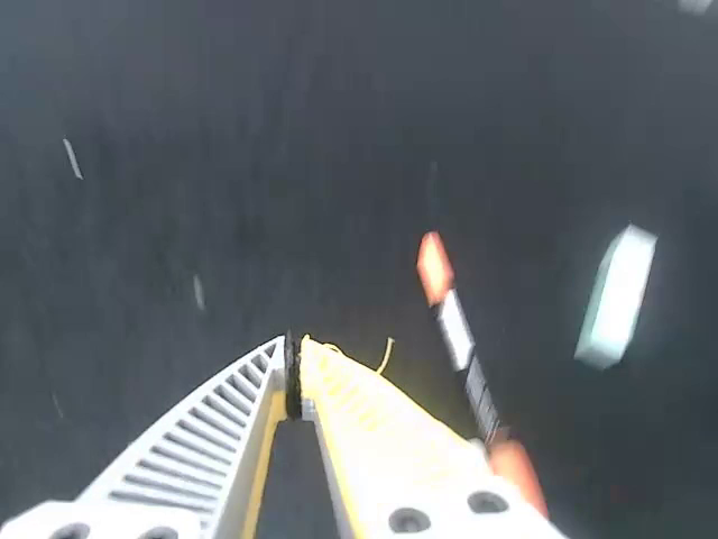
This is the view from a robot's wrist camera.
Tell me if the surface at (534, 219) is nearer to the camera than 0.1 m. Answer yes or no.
no

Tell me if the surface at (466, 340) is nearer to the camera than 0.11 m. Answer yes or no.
no

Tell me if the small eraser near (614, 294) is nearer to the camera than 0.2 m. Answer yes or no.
no

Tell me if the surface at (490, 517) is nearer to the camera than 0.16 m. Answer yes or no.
yes

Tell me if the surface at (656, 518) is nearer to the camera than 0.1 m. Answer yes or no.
no

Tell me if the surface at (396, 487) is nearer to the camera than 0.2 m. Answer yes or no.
yes

